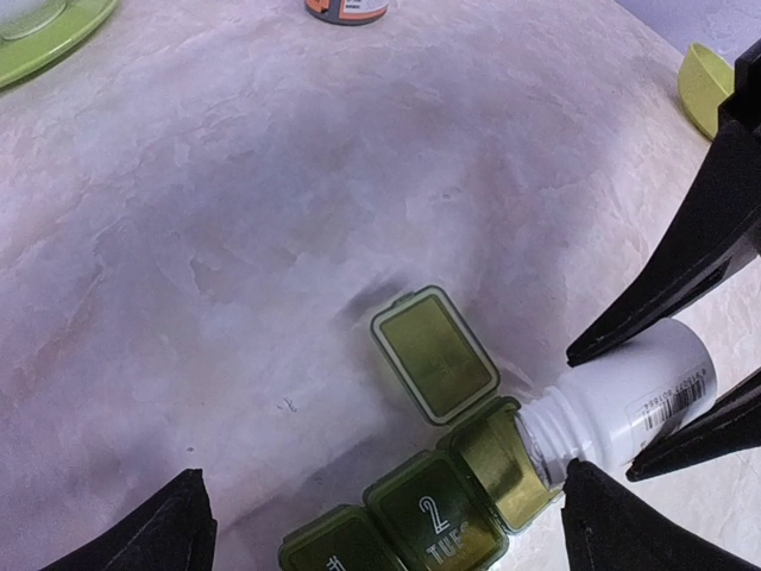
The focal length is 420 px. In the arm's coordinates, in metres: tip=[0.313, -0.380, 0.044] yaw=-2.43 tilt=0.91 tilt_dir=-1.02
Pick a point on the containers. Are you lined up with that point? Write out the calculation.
Containers: at (434, 524)
Going straight down, the gripper lands at: (377, 492)
Gap right in the picture ≈ 0.016 m
Gap up in the picture ≈ -0.010 m
Picture right, in the arm's axes = (cos(yaw), sin(yaw)) = (cos(-2.43), sin(-2.43)) = (-0.757, -0.653)
Picture up, in the arm's axes = (-sin(yaw), cos(yaw)) = (0.653, -0.757)
Move = gap right × picture right + gap up × picture up = 0.016 × (-0.757, -0.653) + (-0.010) × (0.653, -0.757) = (-0.019, -0.003) m
New position = tip + move = (0.313, -0.380) + (-0.019, -0.003) = (0.294, -0.383) m
Length of the move = √((-0.019)² + (-0.003)²) = 0.019 m
Lined up (within 0.02 m)? 0.019 < 0.02, so yes
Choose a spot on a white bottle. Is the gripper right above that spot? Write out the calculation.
White bottle: at (636, 405)
Going straight down, the gripper lands at: (377, 492)
Gap right in the picture ≈ 0.059 m
Gap up in the picture ≈ 0.015 m
Picture right, in the arm's axes = (cos(yaw), sin(yaw)) = (cos(-2.43), sin(-2.43)) = (-0.757, -0.653)
Picture up, in the arm's axes = (-sin(yaw), cos(yaw)) = (0.653, -0.757)
Move = gap right × picture right + gap up × picture up = 0.059 × (-0.757, -0.653) + 0.015 × (0.653, -0.757) = (-0.035, -0.050) m
New position = tip + move = (0.313, -0.380) + (-0.035, -0.050) = (0.278, -0.430) m
Length of the move = √((-0.035)² + (-0.050)²) = 0.061 m
Lined up (within 0.02 m)? 0.061 ≥ 0.02, so no
